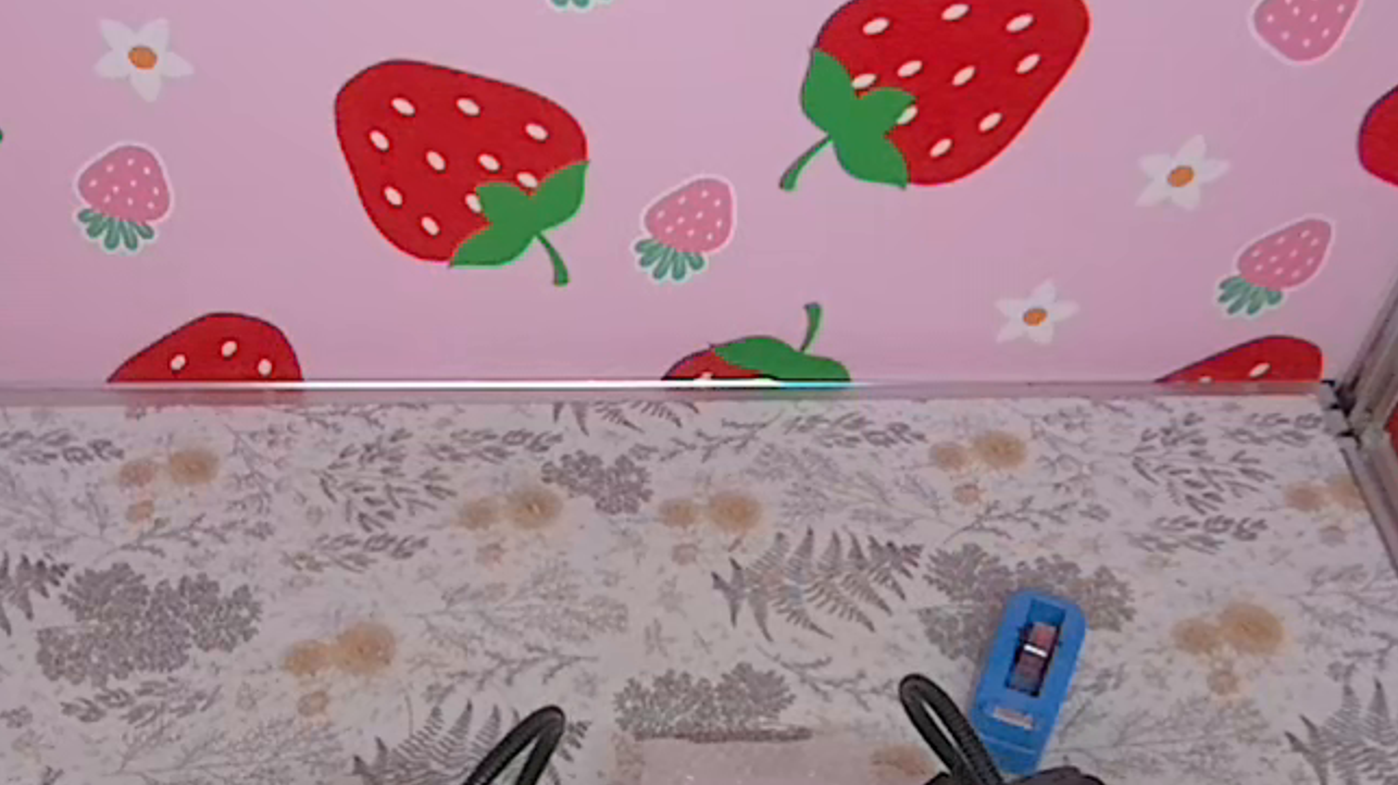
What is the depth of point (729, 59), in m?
1.07
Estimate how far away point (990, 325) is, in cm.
123.1
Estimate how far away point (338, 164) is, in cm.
111.8
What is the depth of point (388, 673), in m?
1.08
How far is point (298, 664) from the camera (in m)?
1.08
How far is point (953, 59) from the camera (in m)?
1.06
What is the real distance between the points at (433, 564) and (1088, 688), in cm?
45.9
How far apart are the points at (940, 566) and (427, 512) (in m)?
0.37
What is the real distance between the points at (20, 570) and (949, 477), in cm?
68.6
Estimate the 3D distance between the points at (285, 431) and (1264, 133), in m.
0.74
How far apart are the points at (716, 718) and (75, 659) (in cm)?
43.8
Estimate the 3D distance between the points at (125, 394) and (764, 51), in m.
0.56
